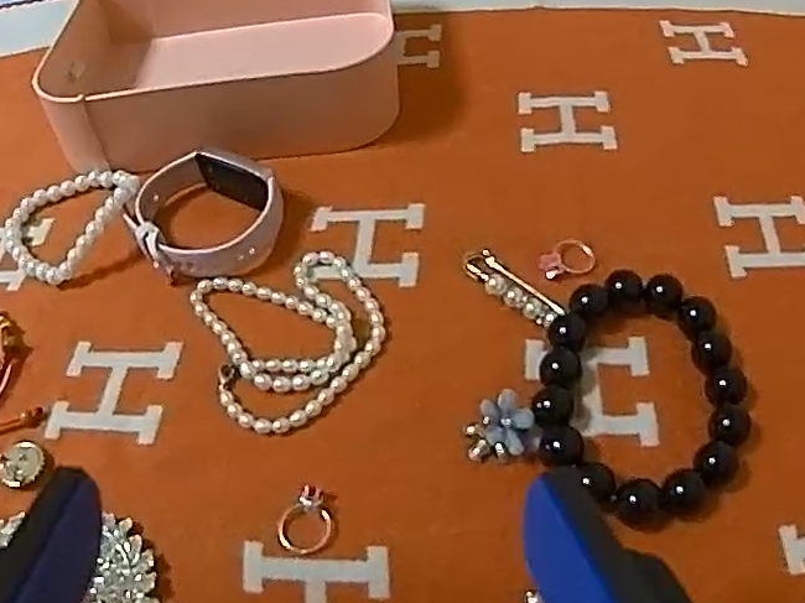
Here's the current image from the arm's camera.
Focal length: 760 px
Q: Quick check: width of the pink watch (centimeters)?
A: 6.2
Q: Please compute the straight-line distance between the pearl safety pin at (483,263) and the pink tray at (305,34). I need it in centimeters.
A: 20.1
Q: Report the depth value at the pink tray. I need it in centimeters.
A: 42.2
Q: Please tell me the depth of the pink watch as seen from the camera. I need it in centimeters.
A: 32.5
